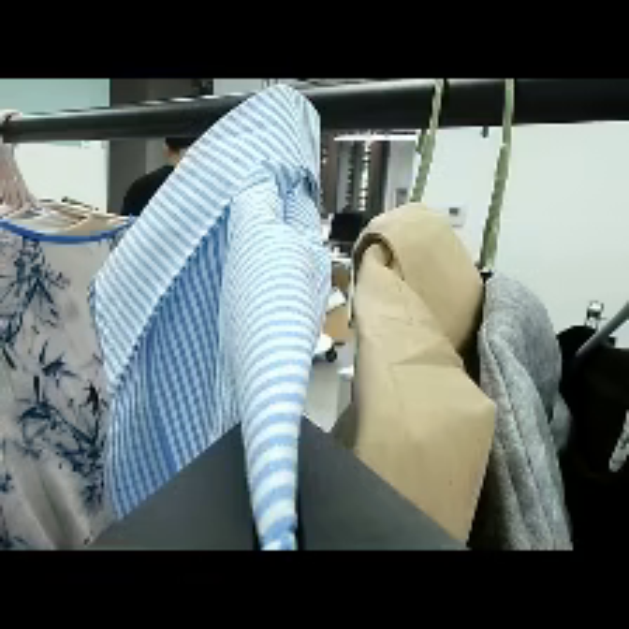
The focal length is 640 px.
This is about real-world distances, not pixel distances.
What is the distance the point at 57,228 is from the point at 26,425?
0.211m

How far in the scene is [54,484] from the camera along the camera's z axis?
62.0cm

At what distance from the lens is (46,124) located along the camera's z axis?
597mm

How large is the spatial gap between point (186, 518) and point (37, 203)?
64.7 cm

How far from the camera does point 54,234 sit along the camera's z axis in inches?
25.98

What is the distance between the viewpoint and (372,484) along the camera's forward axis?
0.115 m

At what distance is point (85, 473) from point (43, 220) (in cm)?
26.7

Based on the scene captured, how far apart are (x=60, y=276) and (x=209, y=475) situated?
585 millimetres

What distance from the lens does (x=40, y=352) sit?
637 millimetres

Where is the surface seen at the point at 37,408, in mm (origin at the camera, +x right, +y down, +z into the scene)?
(-227, 57, 620)

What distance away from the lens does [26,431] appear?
607mm

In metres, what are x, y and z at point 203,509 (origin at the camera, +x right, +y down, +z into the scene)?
(-0.013, 0.029, 0.117)

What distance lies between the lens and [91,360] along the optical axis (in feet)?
2.197

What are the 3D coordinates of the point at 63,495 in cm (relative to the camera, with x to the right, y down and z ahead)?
(-20.4, 14.2, 62.5)

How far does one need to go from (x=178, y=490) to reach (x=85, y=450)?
566 mm

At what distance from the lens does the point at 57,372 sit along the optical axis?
25.38 inches

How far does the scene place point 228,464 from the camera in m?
0.135

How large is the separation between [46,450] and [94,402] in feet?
0.234
